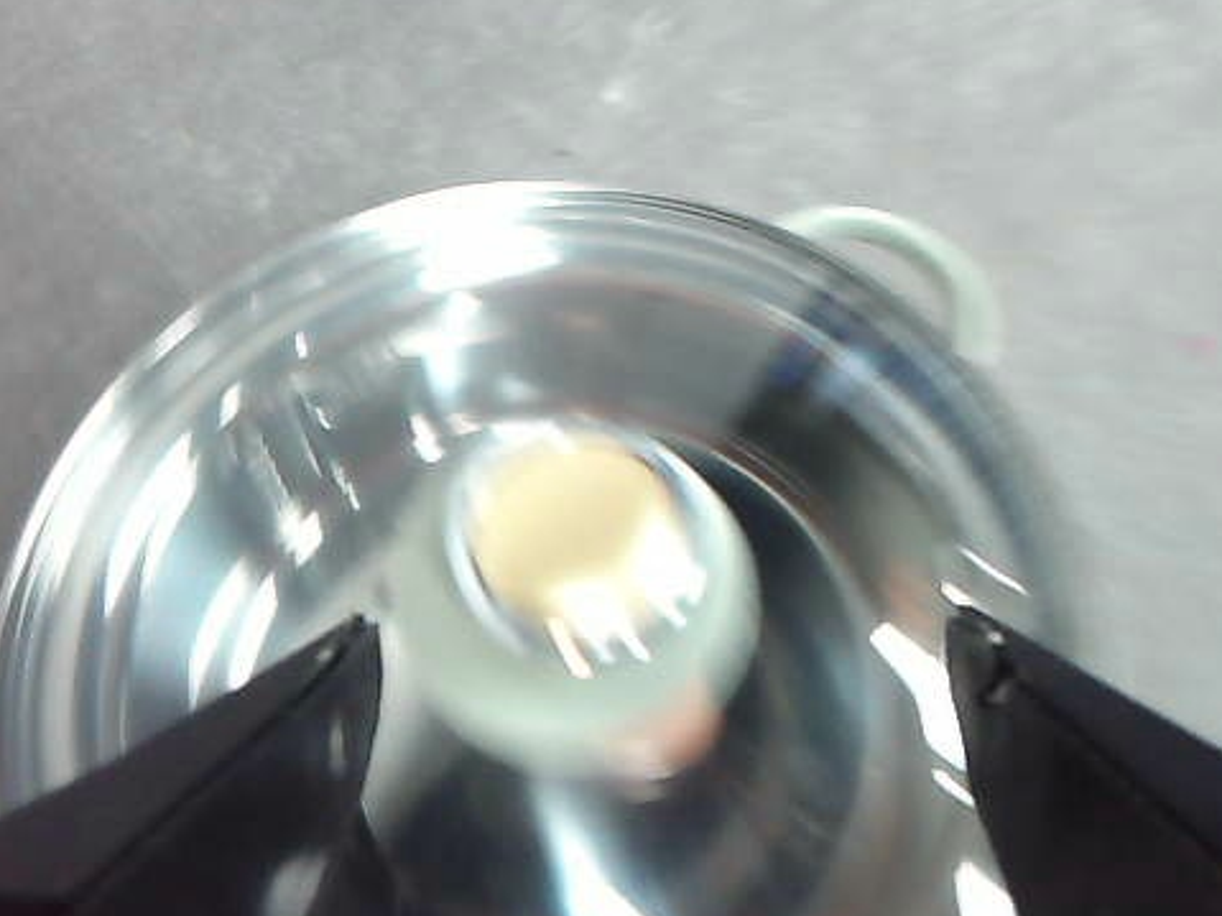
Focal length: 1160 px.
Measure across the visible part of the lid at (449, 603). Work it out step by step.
True size ≈ 24.1 cm
Endpoints: (1, 603), (1057, 603)
Size in the image = 1057 - 1 = 1056 px
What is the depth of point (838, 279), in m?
0.31
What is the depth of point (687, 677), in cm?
22.2
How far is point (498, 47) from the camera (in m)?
0.51
